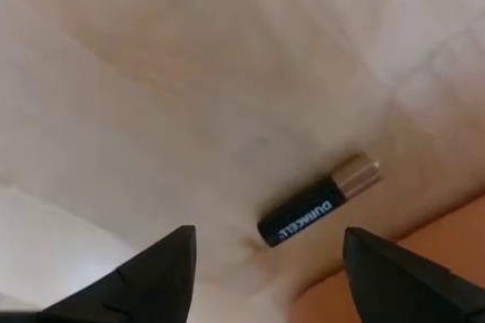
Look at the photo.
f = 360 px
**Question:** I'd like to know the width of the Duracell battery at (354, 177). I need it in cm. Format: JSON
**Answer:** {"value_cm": 1.0}

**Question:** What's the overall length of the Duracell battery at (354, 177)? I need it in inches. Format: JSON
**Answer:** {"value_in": 1.7}

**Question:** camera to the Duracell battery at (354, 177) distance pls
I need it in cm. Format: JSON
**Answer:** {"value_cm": 11.2}

